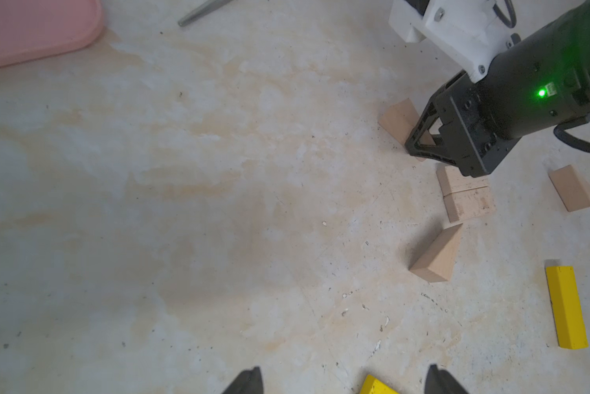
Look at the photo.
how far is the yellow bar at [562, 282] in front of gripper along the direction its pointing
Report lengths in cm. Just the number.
18.9

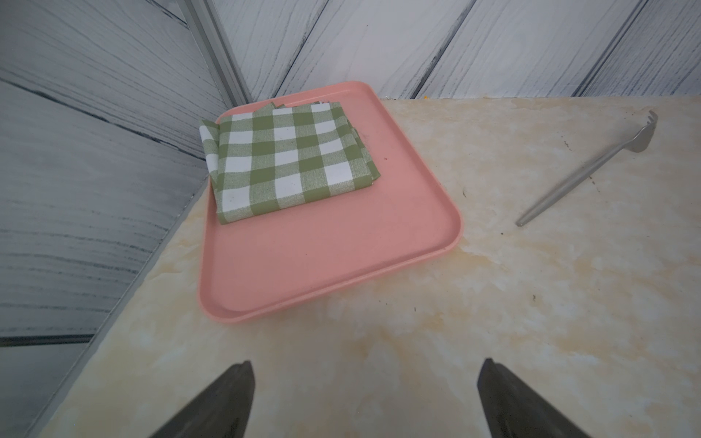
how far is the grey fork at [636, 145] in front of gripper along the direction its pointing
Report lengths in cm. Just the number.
20.5

